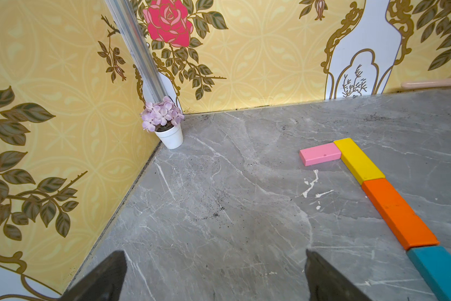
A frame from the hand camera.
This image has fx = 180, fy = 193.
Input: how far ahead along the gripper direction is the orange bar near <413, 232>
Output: 4 inches
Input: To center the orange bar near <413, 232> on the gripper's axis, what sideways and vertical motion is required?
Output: 9 inches right, 3 inches down
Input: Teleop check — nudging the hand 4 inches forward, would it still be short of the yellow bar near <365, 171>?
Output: yes
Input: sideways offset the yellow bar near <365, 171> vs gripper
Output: 9 inches right
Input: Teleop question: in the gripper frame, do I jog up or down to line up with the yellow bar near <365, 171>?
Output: down
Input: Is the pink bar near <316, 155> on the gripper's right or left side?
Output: right
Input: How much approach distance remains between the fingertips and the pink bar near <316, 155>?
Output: 9 inches
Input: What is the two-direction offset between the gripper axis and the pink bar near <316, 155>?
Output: 7 inches right, 2 inches down
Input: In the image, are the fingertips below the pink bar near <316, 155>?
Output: yes
